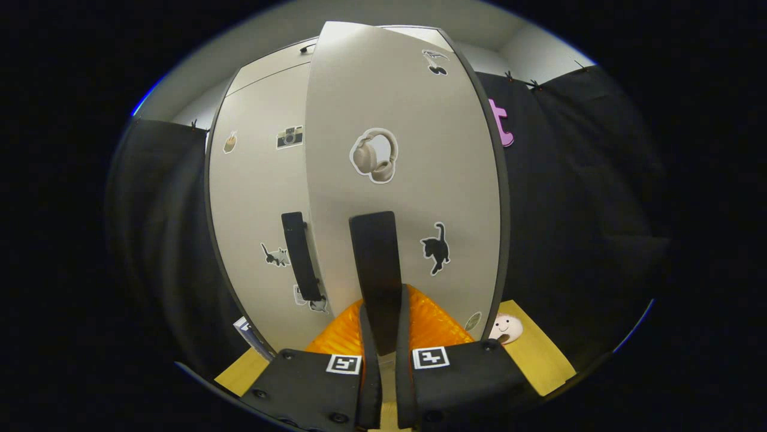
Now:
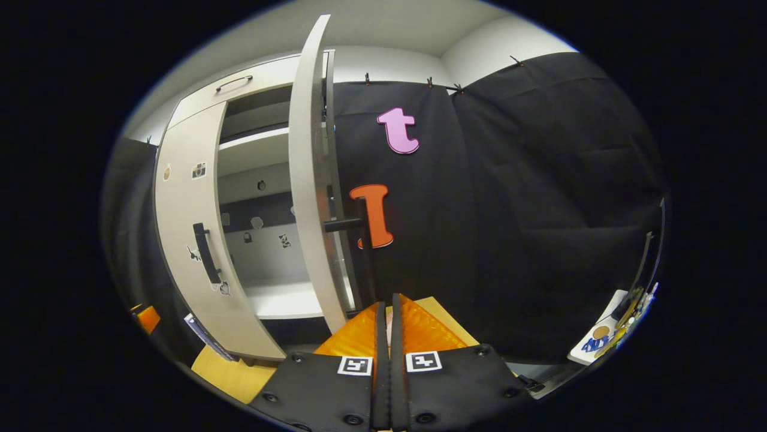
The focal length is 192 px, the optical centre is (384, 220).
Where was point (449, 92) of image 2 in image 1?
[528, 88]
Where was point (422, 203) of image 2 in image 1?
[519, 200]
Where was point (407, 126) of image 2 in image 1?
[501, 118]
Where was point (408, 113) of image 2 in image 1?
[499, 105]
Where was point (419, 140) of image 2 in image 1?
[513, 134]
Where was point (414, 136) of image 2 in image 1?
[508, 129]
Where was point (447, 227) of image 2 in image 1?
[539, 227]
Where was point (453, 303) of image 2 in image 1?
[528, 308]
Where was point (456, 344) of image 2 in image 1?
on the gripper
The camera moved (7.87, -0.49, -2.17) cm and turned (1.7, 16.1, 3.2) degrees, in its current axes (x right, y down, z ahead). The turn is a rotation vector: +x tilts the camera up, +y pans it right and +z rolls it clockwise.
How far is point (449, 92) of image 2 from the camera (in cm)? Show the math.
Same point in image 1: (528, 88)
Lens distortion: too large to triangulate
Estimated depth ≈ 35.5 cm
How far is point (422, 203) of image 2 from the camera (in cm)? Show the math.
Same point in image 1: (519, 200)
Lens distortion: too large to triangulate
Estimated depth ≈ 35.2 cm
